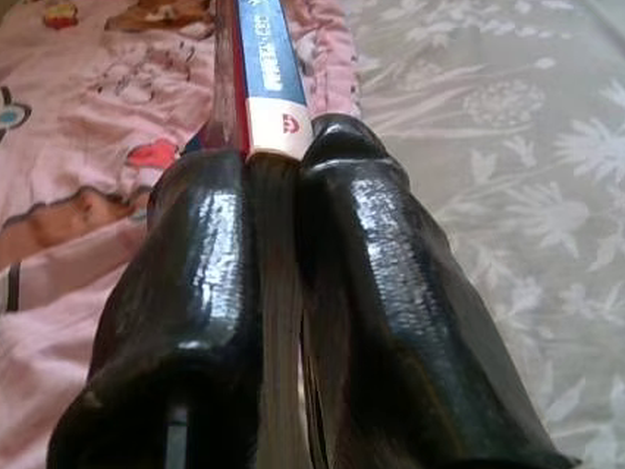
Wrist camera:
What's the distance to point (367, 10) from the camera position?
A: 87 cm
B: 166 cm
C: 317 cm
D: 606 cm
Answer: A
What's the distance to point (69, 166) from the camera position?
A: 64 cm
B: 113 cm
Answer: A
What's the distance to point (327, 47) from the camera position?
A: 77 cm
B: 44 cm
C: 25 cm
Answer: A
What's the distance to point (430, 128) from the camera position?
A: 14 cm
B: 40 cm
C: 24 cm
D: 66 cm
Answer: D
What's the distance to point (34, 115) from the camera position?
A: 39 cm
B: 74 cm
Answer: B
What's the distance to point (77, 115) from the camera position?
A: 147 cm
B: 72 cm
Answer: B
